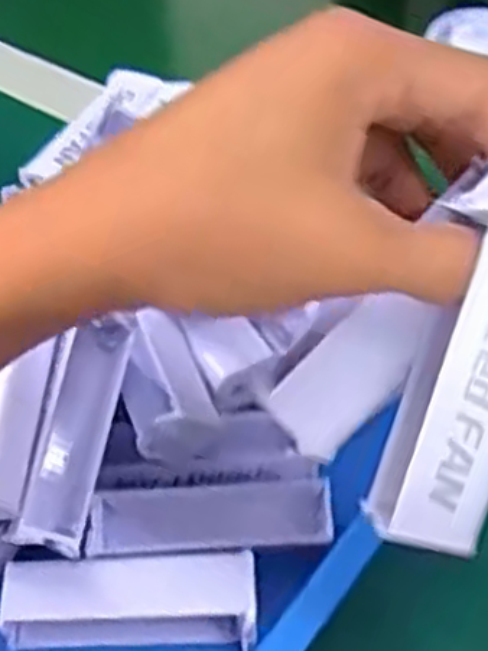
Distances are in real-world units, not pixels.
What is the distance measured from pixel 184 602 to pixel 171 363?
4.05 inches

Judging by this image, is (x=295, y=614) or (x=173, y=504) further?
(x=173, y=504)

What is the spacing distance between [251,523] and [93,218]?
0.640 feet

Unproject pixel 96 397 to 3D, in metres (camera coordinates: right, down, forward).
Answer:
(-0.063, 0.031, 0.430)

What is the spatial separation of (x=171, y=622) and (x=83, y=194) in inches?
7.99

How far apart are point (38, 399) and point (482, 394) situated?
183mm

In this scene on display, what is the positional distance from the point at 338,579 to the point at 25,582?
0.407 ft

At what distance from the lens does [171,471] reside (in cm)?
42.8

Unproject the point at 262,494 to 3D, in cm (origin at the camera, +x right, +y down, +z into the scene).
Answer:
(0.8, 7.2, 42.7)

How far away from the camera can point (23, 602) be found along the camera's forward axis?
38.3 cm

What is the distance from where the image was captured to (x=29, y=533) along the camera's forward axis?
38.1cm

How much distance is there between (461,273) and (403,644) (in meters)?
0.204

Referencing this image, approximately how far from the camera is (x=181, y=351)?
0.437 m

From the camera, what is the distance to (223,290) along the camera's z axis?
0.878 ft

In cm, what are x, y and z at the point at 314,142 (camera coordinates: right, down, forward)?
(1.8, -4.7, 27.3)

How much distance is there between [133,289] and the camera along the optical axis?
0.265m

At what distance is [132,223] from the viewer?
10.21 inches

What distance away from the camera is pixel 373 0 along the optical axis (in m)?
1.110

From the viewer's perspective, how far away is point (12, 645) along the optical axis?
39.2cm
